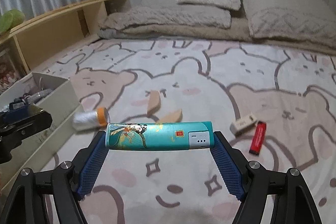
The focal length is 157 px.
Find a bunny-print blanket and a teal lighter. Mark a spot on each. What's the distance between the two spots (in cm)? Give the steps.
Bunny-print blanket: at (272, 110), depth ≈ 28.0 cm
Teal lighter: at (160, 136), depth ≈ 10.6 cm
Offset in the image plane ≈ 25.1 cm
Depth offset = 28.0 - 10.6 = 17.4 cm
Distance = √(offset in the image plane² + depth offset²) = √(25.1² + 17.4²) = 30.5 cm
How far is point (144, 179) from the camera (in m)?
0.215
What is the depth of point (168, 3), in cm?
86.5
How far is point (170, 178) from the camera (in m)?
0.210
